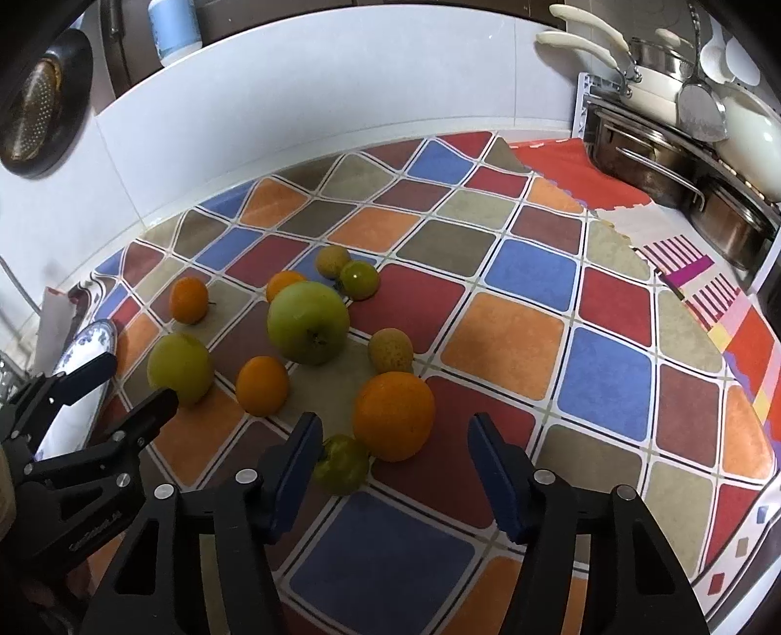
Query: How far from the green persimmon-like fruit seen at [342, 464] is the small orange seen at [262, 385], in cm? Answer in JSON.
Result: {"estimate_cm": 6.3}
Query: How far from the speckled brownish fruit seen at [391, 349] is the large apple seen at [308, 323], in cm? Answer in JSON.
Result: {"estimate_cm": 4.7}
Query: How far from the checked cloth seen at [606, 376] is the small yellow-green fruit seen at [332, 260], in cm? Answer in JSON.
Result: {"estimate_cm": 20.7}
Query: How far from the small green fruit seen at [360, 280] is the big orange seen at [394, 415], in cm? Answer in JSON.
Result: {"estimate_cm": 10.7}
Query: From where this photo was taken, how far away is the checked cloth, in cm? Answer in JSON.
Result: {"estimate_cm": 15.6}
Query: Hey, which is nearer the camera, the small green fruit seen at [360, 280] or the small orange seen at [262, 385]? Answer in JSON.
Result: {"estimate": "small orange"}
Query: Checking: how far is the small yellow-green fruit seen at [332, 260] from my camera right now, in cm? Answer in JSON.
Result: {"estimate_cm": 21.6}
